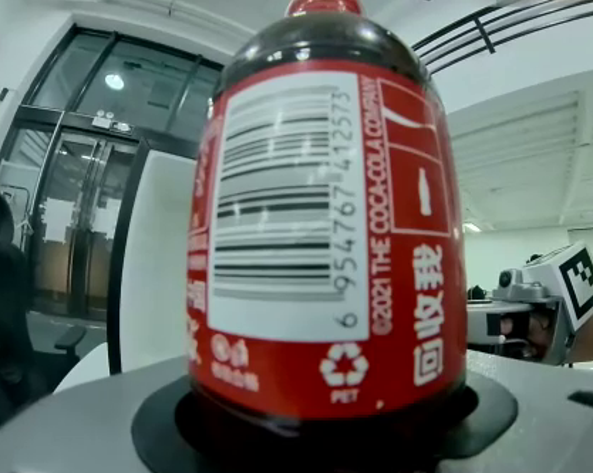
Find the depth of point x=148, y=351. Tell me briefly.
It's about 423 millimeters away.

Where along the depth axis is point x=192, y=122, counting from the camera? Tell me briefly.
2923 millimeters or so.

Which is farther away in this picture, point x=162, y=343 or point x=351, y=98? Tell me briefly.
Looks like point x=162, y=343.

